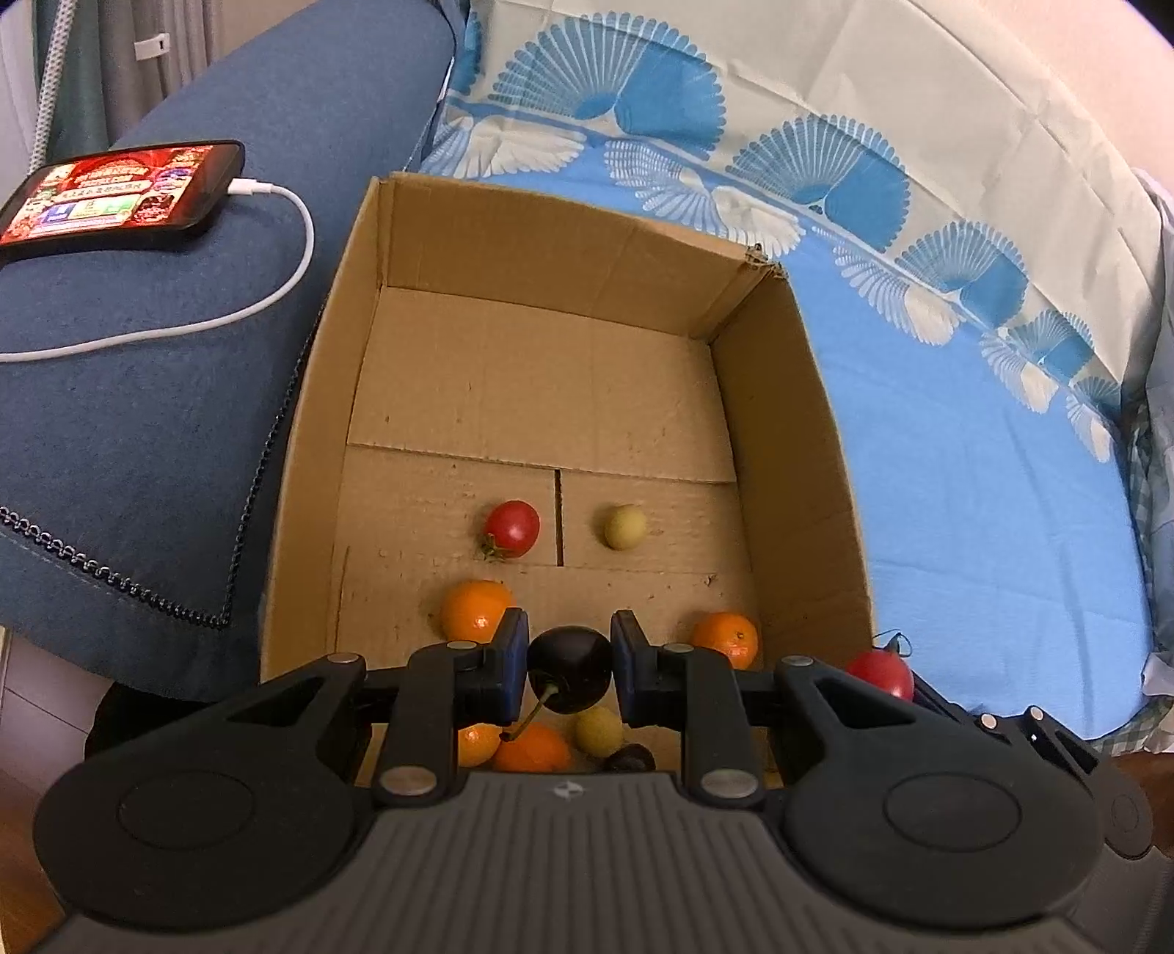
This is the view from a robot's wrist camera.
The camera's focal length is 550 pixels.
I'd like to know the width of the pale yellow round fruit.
~28 millimetres.

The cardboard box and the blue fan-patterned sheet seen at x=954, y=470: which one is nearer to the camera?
The cardboard box.

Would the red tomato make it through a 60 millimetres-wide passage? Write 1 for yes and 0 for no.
1

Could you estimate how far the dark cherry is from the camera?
~129 millimetres.

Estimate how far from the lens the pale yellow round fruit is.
~328 millimetres.

